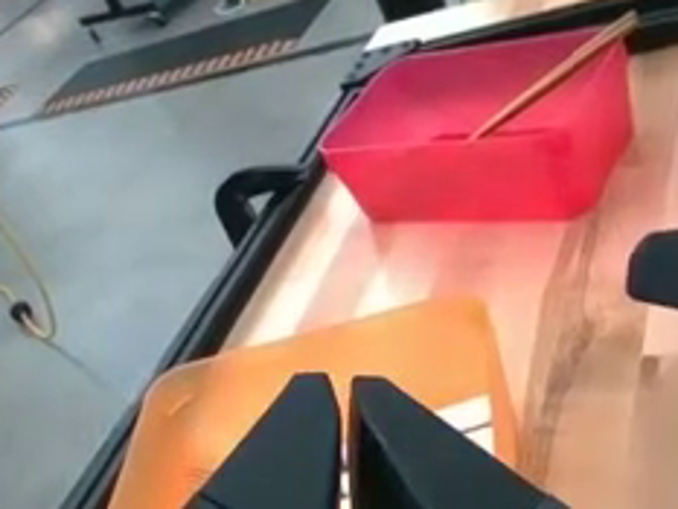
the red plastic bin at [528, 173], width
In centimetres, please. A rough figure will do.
20 cm
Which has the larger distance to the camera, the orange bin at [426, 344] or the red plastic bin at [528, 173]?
The red plastic bin
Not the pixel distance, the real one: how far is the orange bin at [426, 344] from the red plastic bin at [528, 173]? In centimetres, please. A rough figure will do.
16 cm
